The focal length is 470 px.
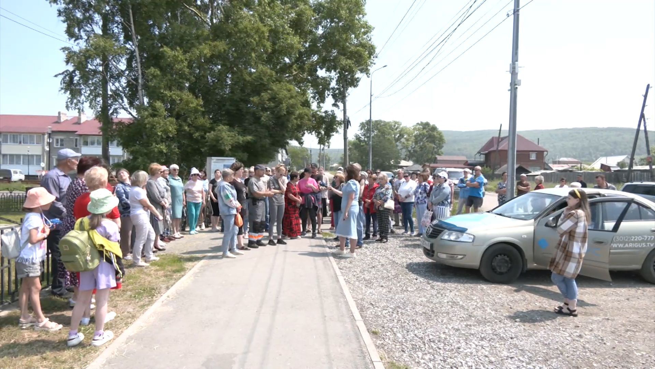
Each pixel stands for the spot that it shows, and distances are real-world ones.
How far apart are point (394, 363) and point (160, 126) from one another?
63.8 ft

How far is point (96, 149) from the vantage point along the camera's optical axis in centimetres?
7638

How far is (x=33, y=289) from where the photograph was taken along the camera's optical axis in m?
4.99

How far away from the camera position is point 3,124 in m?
79.1

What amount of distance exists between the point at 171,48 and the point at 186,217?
12136mm

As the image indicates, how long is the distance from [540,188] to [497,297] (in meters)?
6.16

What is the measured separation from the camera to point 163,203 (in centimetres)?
985

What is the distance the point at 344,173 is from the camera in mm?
13297

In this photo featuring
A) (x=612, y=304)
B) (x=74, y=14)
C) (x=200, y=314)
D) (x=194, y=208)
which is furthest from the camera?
(x=74, y=14)

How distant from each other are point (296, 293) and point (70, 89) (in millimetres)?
19958

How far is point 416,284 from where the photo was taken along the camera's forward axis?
7965 mm

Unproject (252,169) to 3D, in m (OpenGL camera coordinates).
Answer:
(-1.90, 0.39, -11.91)

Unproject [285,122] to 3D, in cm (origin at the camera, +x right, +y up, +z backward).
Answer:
(-224, 332, -2505)

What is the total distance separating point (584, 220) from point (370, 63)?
26.2 m

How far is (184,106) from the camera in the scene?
2255cm

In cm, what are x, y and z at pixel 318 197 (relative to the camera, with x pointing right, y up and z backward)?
(-24, -36, -1286)

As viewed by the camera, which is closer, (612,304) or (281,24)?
(612,304)

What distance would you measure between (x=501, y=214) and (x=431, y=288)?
2.50 metres

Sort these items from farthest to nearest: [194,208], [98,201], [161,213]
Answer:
[194,208] → [161,213] → [98,201]

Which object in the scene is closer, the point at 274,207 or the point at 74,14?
the point at 274,207

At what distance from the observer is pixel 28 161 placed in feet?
257

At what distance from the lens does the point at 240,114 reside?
82.4 ft

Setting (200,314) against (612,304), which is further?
(612,304)
